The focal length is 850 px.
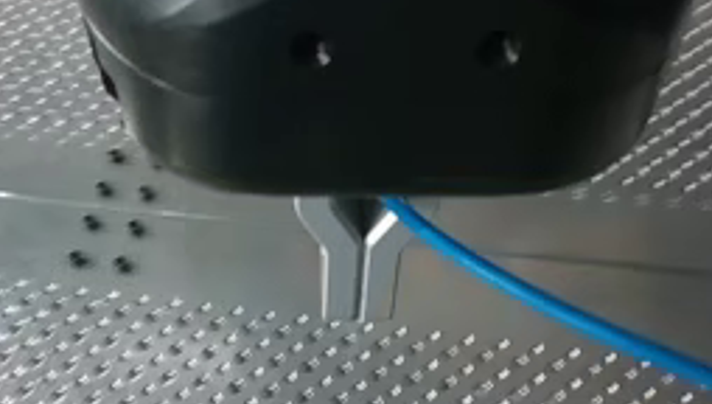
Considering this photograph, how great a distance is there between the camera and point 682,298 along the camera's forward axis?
20.77 inches

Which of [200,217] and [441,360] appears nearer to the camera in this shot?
[441,360]

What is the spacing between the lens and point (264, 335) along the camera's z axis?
50.3cm

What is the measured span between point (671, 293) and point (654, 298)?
1.2 cm

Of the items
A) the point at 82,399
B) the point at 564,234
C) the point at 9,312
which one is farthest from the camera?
the point at 564,234

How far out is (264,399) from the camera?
1.561ft

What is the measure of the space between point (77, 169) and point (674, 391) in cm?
40.5

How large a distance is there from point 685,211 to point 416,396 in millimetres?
226

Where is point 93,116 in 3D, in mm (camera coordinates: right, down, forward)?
(-192, -63, 618)

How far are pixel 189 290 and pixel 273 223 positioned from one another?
74 millimetres

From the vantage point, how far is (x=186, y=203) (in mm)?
567

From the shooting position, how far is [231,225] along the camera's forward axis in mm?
556

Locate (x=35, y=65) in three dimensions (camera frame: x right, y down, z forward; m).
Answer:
(-0.247, -0.105, 0.651)

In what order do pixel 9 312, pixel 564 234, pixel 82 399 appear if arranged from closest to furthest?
pixel 82 399
pixel 9 312
pixel 564 234

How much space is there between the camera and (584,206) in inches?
22.55

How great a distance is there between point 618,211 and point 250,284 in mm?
244

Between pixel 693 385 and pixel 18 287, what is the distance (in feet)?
1.334

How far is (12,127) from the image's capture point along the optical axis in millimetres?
609

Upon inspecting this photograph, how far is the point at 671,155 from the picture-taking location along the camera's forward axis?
0.604 meters

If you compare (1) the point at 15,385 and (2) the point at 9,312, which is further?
(2) the point at 9,312

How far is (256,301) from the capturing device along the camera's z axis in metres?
0.519

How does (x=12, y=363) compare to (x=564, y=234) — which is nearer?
(x=12, y=363)

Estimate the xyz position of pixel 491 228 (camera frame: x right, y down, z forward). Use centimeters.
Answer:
(8.8, 1.8, 56.0)
